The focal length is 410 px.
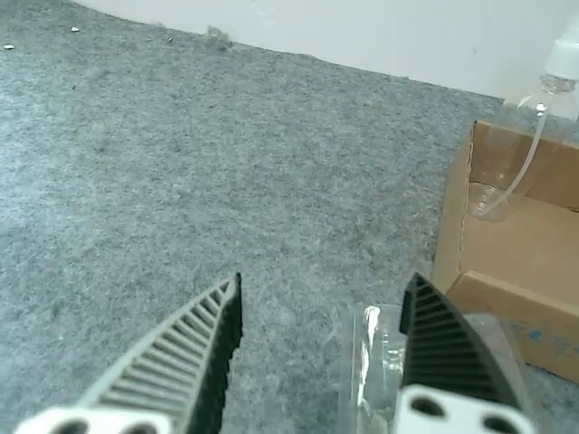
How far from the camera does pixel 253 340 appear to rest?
0.254 meters

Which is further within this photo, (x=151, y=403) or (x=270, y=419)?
(x=270, y=419)

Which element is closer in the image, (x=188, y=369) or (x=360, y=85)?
(x=188, y=369)

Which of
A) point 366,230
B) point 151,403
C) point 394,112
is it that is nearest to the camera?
point 151,403

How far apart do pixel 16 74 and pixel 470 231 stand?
1.558 feet

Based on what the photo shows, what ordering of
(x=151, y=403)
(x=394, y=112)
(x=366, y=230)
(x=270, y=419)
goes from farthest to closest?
(x=394, y=112) → (x=366, y=230) → (x=270, y=419) → (x=151, y=403)

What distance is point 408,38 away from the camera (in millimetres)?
492

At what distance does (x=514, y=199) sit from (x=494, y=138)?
2.09 inches

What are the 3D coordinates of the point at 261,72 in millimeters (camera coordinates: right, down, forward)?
(-32, -172, 475)

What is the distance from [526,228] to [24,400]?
0.372m

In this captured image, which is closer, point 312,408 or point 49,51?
point 312,408

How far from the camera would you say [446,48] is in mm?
486

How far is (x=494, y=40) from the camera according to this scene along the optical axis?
0.462 meters

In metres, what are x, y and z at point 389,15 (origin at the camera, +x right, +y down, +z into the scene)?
(0.118, -0.240, 0.480)

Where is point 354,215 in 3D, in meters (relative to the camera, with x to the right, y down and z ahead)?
(0.054, -0.005, 0.338)

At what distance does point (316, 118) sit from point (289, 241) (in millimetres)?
170

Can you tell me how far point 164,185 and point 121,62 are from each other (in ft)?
0.692

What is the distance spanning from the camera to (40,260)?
11.11 inches

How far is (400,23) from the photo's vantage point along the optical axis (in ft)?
1.581

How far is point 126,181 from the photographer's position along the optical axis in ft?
1.113

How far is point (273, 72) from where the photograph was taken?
47.7 cm

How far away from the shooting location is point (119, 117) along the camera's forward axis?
0.395 metres

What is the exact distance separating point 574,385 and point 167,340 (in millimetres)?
252
